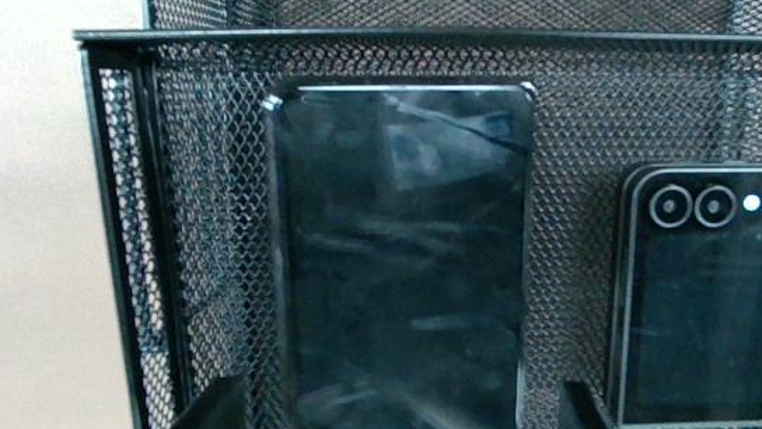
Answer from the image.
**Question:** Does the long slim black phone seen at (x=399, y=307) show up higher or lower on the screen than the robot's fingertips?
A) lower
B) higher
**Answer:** B

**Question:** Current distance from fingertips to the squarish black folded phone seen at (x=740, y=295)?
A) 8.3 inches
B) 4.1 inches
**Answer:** B

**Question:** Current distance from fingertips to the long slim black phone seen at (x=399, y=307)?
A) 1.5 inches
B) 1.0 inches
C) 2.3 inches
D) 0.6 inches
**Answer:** A

